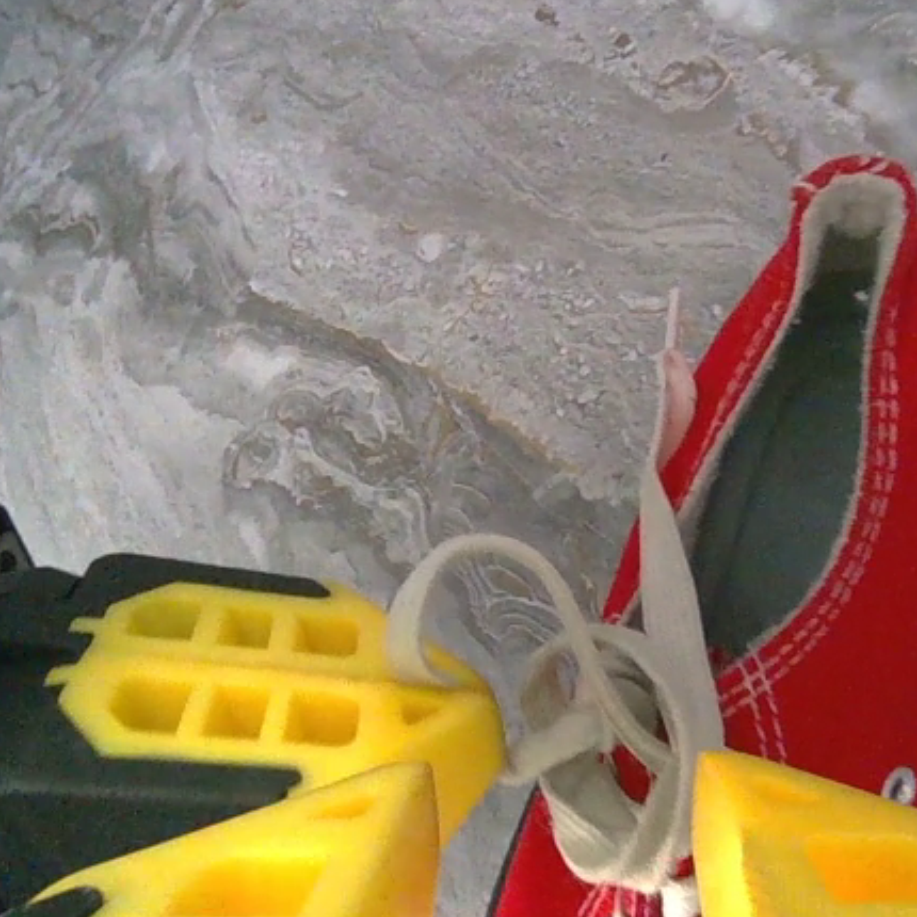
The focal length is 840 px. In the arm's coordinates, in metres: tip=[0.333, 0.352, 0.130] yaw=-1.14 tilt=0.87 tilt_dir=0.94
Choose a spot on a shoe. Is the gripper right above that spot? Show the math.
Shoe: pixel (796, 576)
Going straight down, the gripper lands at: (812, 762)
Error right in the picture ≈ 0.015 m
Error up in the picture ≈ 0.030 m
Picture right, in the arm's axes = (cos(yaw), sin(yaw)) = (cos(-1.14), sin(-1.14)) = (0.418, -0.909)
Picture up, in the arm's axes = (-sin(yaw), cos(yaw)) = (0.909, 0.418)
Move = error right * picture right + error up * picture up = 0.015 * (0.418, -0.909) + 0.030 * (0.909, 0.418) = (0.034, -0.001) m
Goal = tip + move = (0.333, 0.352) + (0.034, -0.001) = (0.367, 0.351) m
Distance to move = sqrt(0.034^2 + (-0.001)^2) = 0.034 m
Lined up (within 0.02 m)? 0.034 >= 0.02, so no
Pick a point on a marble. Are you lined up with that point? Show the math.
Marble: pixel (312, 252)
Going straight down, the gripper lands at: (812, 762)
Error right in the picture ≈ -0.157 m
Error up in the picture ≈ 0.174 m
Picture right, in the arm's axes = (cos(yaw), sin(yaw)) = (cos(-1.14), sin(-1.14)) = (0.418, -0.909)
Picture up, in the arm's axes = (-sin(yaw), cos(yaw)) = (0.909, 0.418)
Move = error right * picture right + error up * picture up = -0.157 * (0.418, -0.909) + 0.174 * (0.909, 0.418) = (0.093, 0.215) m
Goal = tip + move = (0.333, 0.352) + (0.093, 0.215) = (0.426, 0.567) m
Distance to move = sqrt(0.093^2 + 0.215^2) = 0.234 m
Lined up (within 0.02 m)? 0.234 >= 0.02, so no
